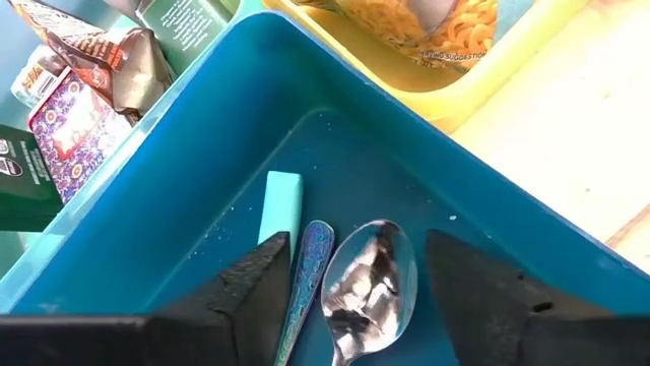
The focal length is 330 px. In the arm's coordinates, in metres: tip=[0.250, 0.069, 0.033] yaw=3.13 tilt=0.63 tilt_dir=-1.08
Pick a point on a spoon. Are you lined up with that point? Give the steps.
Spoon: at (368, 285)
Where the gripper would land if lowered vertically: (378, 244)
Offset right in the picture ≈ -0.005 m
Offset up in the picture ≈ -0.017 m
Picture right, in the arm's axes = (cos(yaw), sin(yaw)) = (cos(3.13), sin(3.13)) = (-1.000, 0.012)
Picture up, in the arm's axes = (-sin(yaw), cos(yaw)) = (-0.012, -1.000)
Move = offset right × picture right + offset up × picture up = -0.005 × (-1.000, 0.012) + (-0.017) × (-0.012, -1.000) = (0.005, 0.017) m
Target = tip + move = (0.250, 0.069) + (0.005, 0.017) = (0.255, 0.086) m
Distance to move = √(0.005² + 0.017²) = 0.018 m
Lined up (within 0.02 m)? 0.018 < 0.02, so yes
